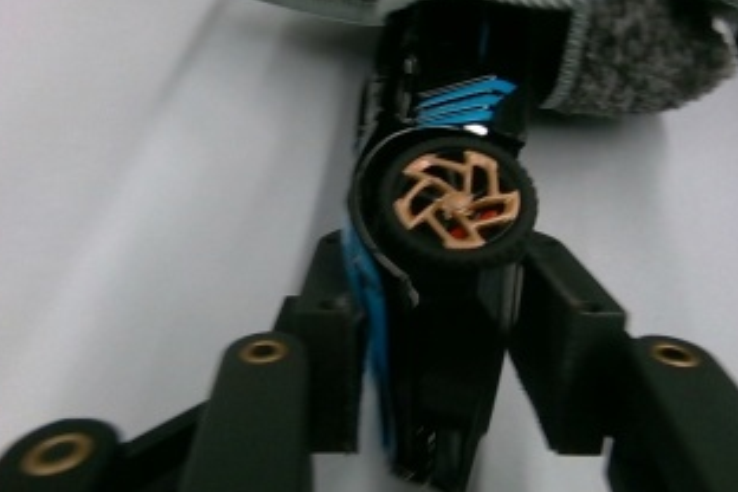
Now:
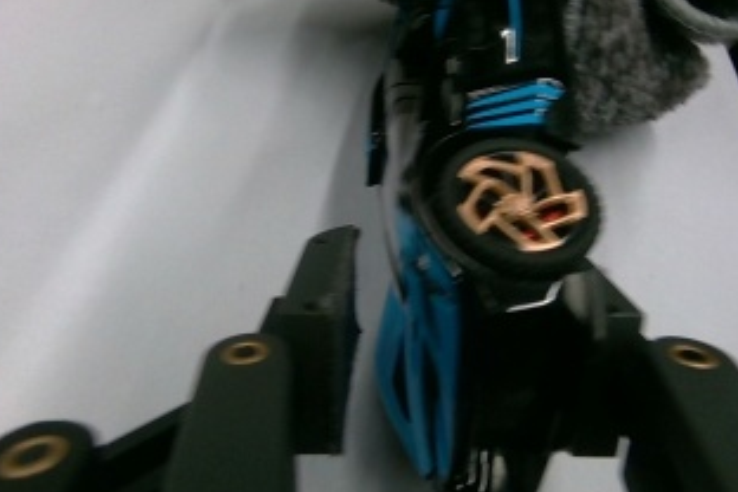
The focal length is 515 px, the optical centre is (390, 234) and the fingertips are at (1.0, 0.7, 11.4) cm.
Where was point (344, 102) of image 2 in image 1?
[330, 107]
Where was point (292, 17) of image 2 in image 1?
[279, 22]
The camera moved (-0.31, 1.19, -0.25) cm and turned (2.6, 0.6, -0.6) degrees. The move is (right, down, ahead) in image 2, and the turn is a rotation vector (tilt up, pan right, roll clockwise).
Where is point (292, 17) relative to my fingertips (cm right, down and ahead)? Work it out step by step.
Same point in image 1: (279, 22)
Lens distortion: small
With the camera's turn undone = (279, 22) rotated by (-2.6, -0.6, 0.6) degrees = (277, 47)
Shift in y = 47 - 17 = 30 px
Pixels from centre = 47 - 234 = -187 px
Depth = (focal length · move down - pixels from centre · move ahead) / shift = (515 · 1.19 - (-187) · (-0.25)) / 30 = (612.85 - 46.75) / 30 = 566.1 / 30 = 18.9 cm
Right of the camera = (x - centre x) · depth / focal length = (292 - 390) · 18.9 / 515 = -3.6 cm
Down from the camera = (y - centre y) · depth / focal length = (17 - 234) · 18.9 / 515 = -8.0 cm
Offset = (right, down, depth) - fingertips = (-3.6, -8.0, 18.9) - (1.0, 0.7, 11.4) = (-4.6, -8.7, 7.5) cm
Between the fingers? no
